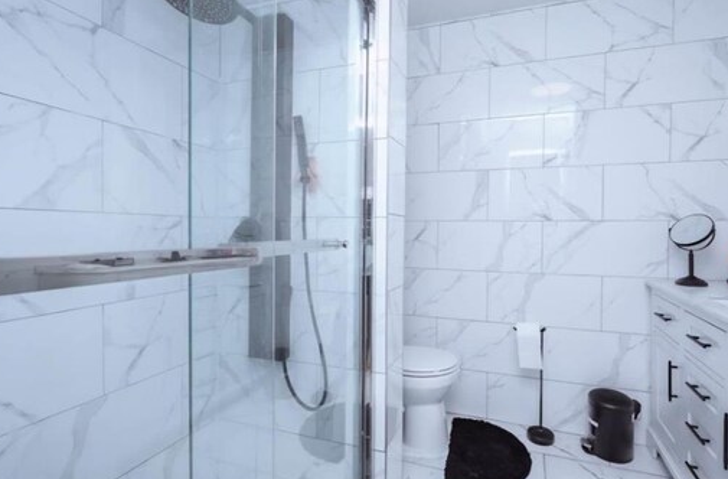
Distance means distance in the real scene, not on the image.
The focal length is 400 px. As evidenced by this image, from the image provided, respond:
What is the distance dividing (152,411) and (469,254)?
1.55 metres

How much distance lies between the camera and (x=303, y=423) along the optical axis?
125 cm

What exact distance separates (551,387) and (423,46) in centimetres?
194

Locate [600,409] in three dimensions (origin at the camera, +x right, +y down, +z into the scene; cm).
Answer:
(102, 73, 164)

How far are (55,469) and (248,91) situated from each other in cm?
127

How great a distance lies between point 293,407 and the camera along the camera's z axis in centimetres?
121

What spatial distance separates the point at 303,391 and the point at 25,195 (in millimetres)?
994

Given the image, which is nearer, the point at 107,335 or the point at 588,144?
the point at 107,335

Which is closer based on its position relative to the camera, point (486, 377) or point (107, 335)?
point (107, 335)

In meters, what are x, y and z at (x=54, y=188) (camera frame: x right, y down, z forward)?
(-0.94, -0.16, 1.31)

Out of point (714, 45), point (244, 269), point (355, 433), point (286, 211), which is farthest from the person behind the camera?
point (714, 45)

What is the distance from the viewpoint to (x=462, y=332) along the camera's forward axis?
84.6 inches

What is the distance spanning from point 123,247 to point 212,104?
783 mm

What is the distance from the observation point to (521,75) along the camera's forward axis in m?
2.01

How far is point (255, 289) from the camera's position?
1034 mm

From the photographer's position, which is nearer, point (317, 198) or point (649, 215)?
point (317, 198)

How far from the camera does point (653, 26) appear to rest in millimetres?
1781

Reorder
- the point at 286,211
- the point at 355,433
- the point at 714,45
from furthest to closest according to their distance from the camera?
the point at 714,45, the point at 355,433, the point at 286,211

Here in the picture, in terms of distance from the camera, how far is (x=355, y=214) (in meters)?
1.42

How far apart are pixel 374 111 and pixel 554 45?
1181 millimetres

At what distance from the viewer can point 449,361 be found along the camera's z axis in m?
1.78

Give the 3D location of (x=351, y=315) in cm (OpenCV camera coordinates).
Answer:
(-4, 27, 142)

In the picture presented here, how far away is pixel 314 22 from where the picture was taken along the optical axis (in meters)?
1.27
